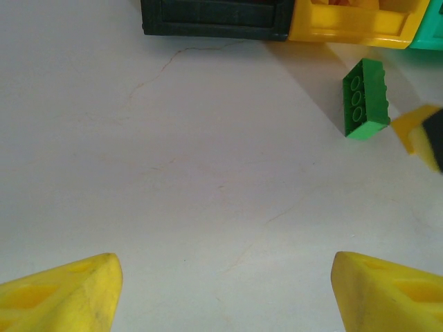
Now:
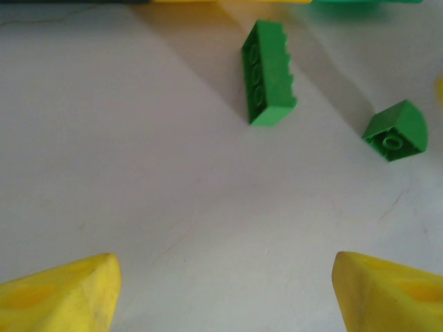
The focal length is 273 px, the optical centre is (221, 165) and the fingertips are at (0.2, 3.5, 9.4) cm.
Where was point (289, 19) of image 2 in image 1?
[385, 61]
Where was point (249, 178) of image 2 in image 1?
[342, 176]
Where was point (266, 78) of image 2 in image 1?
[367, 100]
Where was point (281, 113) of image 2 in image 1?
[375, 129]
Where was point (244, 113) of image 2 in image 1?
[342, 127]
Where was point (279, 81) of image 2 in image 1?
[377, 104]
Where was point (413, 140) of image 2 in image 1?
out of view
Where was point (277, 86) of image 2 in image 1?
[375, 107]
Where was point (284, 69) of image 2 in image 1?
[381, 96]
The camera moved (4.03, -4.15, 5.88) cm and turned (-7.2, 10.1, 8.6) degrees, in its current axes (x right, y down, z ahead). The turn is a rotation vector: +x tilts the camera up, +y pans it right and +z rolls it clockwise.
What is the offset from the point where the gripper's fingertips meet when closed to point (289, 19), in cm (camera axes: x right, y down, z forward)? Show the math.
Same point in image 1: (385, 61)
Lens distortion: small
Corrected for the turn = (385, 61) rotated by (7.2, -10.1, -8.6) degrees = (314, 10)
Disparity in x = 314 - 289 = 25 px
Pixels from centre = 314 - 221 = 93 px
Depth = (focal length · move right - pixels from centre · move ahead) / disparity = (273 · 4.03 - 93 · 5.88) / 25 = (1100.19 - 546.84) / 25 = 553.35 / 25 = 22.1 cm
Right of the camera = (x - centre x) · depth / focal length = (289 - 221) · 22.1 / 273 = 5.5 cm
Down from the camera = (y - centre y) · depth / focal length = (19 - 165) · 22.1 / 273 = -11.8 cm
From the fingertips = (right, down, depth) - fingertips = (5.5, -11.8, 22.1) - (0.2, 3.5, 9.4) = (5.3, -15.3, 12.7) cm
Would closing now pinch that exact spot? no
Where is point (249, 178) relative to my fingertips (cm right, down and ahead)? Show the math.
Same point in image 1: (342, 176)
Lens distortion: small
Corrected for the turn = (342, 176) rotated by (7.2, -10.1, -8.6) degrees = (287, 128)
Disparity in y = 128 - 178 = -50 px
Pixels from centre = 128 - 165 = -37 px
Depth = (focal length · move down - pixels from centre · move ahead) / disparity = (273 · (-4.15) - (-37) · 5.88) / (-50) = (-1132.95 - (-217.56)) / (-50) = -915.39 / (-50) = 18.3 cm
Right of the camera = (x - centre x) · depth / focal length = (249 - 221) · 18.3 / 273 = 1.9 cm
Down from the camera = (y - centre y) · depth / focal length = (178 - 165) · 18.3 / 273 = 0.9 cm
From the fingertips = (right, down, depth) - fingertips = (1.9, 0.9, 18.3) - (0.2, 3.5, 9.4) = (1.7, -2.6, 8.9) cm
Would closing now pinch that exact spot? no
